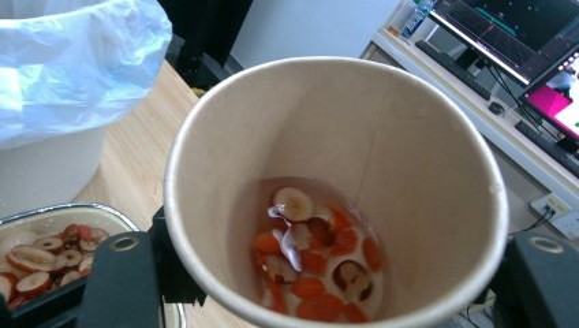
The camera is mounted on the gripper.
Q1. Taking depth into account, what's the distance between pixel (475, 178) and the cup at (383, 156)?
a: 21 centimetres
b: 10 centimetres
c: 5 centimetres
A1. c

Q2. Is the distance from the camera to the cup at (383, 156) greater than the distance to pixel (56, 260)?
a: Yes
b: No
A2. b

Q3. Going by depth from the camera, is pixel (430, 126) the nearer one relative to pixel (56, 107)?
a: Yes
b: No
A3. a

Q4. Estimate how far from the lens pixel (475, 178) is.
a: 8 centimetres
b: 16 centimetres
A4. a

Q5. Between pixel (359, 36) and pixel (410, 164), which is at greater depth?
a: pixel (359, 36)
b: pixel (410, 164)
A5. a

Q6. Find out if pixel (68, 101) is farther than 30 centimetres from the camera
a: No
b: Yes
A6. a

